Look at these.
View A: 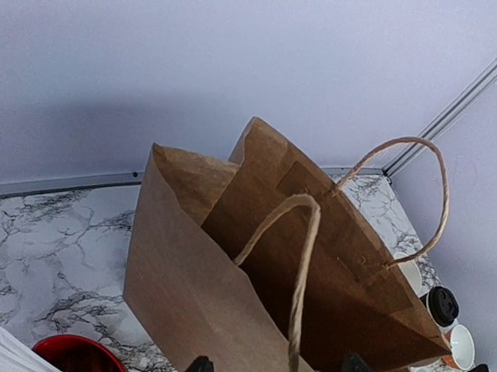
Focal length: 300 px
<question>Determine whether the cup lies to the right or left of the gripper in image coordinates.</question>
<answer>left</answer>
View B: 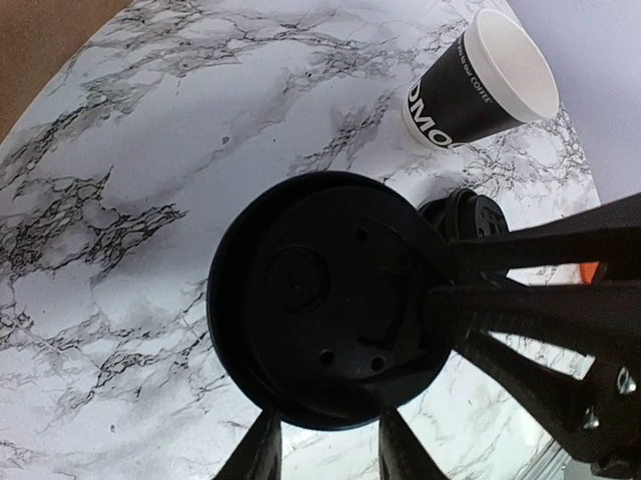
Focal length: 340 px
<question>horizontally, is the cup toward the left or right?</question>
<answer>right</answer>
